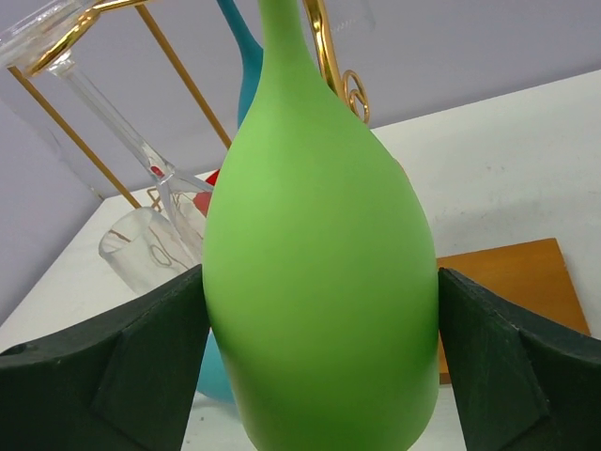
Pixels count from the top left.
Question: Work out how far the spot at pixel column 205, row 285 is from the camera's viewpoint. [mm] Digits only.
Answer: 120

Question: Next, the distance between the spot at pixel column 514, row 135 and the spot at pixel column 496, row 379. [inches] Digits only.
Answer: 19

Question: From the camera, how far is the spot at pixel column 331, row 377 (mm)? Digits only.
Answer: 105

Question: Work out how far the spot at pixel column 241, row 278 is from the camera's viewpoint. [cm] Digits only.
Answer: 10

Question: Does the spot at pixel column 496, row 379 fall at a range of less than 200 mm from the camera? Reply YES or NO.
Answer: YES

